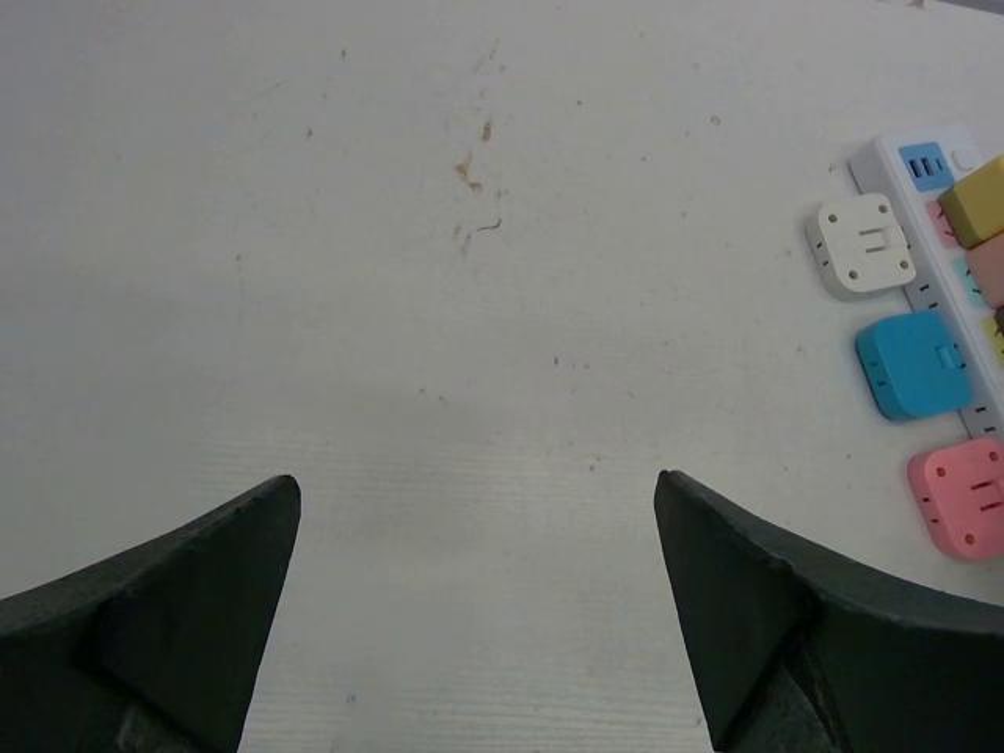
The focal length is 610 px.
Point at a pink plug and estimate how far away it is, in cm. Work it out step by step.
Pixel: (957, 482)
Edges: (955, 446), (955, 556)
Span in the image = 556 - 446 = 110 px
True span ≈ 6.4 cm
Distance from the camera = focal length · true span / span in the image = 610 · 6.4 / 110 = 35.5 cm
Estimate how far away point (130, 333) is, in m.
0.310
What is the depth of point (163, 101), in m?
0.349
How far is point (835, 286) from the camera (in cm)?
38.9
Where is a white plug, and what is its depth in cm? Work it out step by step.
Pixel: (855, 234)
Edges: (816, 259), (903, 232)
Span in the image = √((903 - 816)² + (259 - 232)²) = 91 px
True span ≈ 6.1 cm
Distance from the camera = focal length · true span / span in the image = 610 · 6.1 / 91 = 40.9 cm
